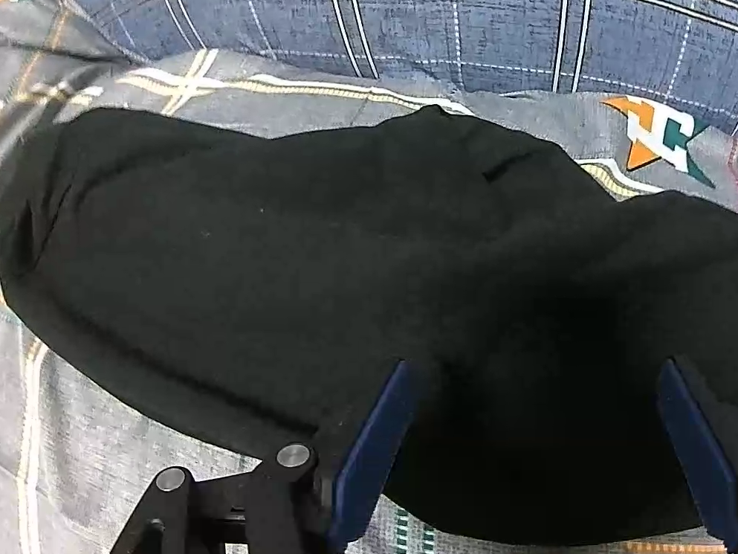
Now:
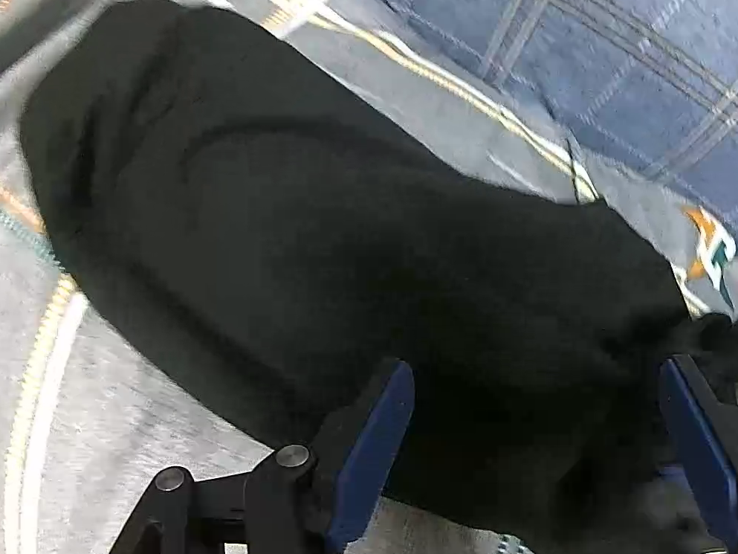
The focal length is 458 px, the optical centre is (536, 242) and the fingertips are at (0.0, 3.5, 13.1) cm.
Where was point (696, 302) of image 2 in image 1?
[647, 191]
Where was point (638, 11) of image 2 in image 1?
out of view
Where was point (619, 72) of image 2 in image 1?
out of view
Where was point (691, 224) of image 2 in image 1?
[612, 111]
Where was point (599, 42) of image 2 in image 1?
out of view
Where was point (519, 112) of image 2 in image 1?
[394, 86]
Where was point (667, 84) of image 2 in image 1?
out of view
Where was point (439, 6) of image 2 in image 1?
[288, 33]
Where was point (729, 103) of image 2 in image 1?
out of view
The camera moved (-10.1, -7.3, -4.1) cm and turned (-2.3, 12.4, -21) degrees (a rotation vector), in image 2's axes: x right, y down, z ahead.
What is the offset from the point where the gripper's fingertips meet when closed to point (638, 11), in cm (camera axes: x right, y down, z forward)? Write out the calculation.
Same point in image 1: out of view, so can't triangulate
Depth by eye ≈ 25.2 cm
Right of the camera ≈ 6.3 cm
Down from the camera ≈ -14.3 cm
From the fingertips = (right, down, depth) − fingertips = (6.3, -14.3, 25.2) − (0.0, 3.5, 13.1) = (6.3, -17.8, 12.1) cm
Is that point where the fingertips would close? no
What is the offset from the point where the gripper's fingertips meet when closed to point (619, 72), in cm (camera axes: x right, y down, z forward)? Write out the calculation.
Same point in image 1: out of view, so can't triangulate
Depth by eye ≈ 28.6 cm
Right of the camera ≈ 5.5 cm
Down from the camera ≈ -11.3 cm
From the fingertips = (right, down, depth) − fingertips = (5.5, -11.3, 28.6) − (0.0, 3.5, 13.1) = (5.5, -14.8, 15.5) cm
Is that point where the fingertips would close? no
